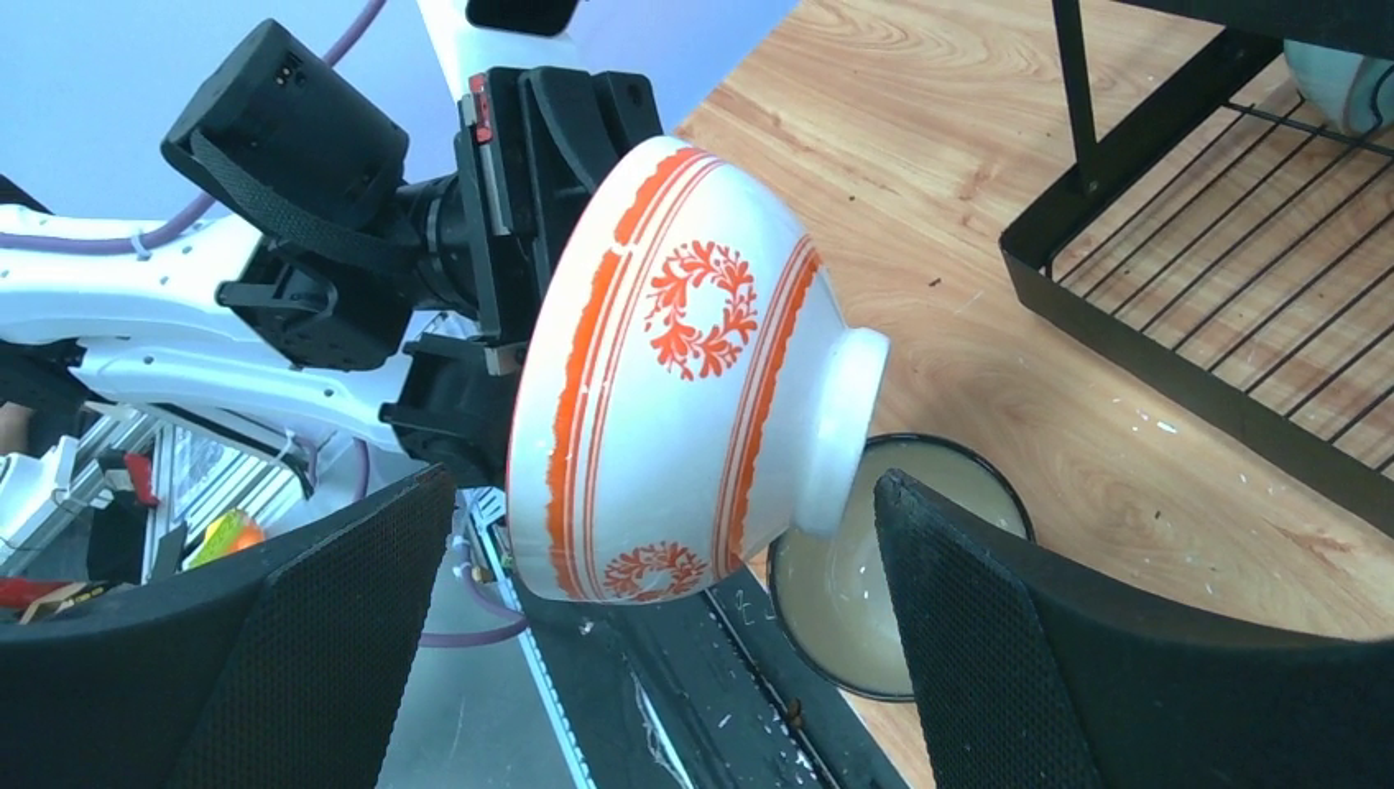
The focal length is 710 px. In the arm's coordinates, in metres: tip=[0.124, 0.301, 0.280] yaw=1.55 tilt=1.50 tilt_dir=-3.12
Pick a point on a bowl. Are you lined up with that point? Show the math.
Bowl: pixel (699, 387)
Going straight down, the gripper lands at: (662, 482)
Gap right in the picture ≈ 0.023 m
Gap up in the picture ≈ 0.002 m
Picture right, in the arm's axes = (cos(yaw), sin(yaw)) = (cos(1.55), sin(1.55)) = (0.021, 1.000)
Picture up, in the arm's axes = (-sin(yaw), cos(yaw)) = (-1.000, 0.021)
Move = gap right * picture right + gap up * picture up = 0.023 * (0.021, 1.000) + 0.002 * (-1.000, 0.021) = (-0.002, 0.023) m
Target = tip + move = (0.124, 0.301) + (-0.002, 0.023) = (0.122, 0.324) m
Distance to move = sqrt((-0.002)^2 + 0.023^2) = 0.023 m
Lined up (within 0.02 m)? 0.023 >= 0.02, so no
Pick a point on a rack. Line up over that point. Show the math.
Rack: pixel (1197, 250)
Going straight down, the gripper lands at: (662, 482)
Gap right in the picture ≈ 0.171 m
Gap up in the picture ≈ 0.211 m
Picture right, in the arm's axes = (cos(yaw), sin(yaw)) = (cos(1.55), sin(1.55)) = (0.021, 1.000)
Picture up, in the arm's axes = (-sin(yaw), cos(yaw)) = (-1.000, 0.021)
Move = gap right * picture right + gap up * picture up = 0.171 * (0.021, 1.000) + 0.211 * (-1.000, 0.021) = (-0.207, 0.175) m
Target = tip + move = (0.124, 0.301) + (-0.207, 0.175) = (-0.083, 0.476) m
Distance to move = sqrt((-0.207)^2 + 0.175^2) = 0.271 m
Lined up before the move (within 0.02 m)? 0.271 >= 0.02, so no
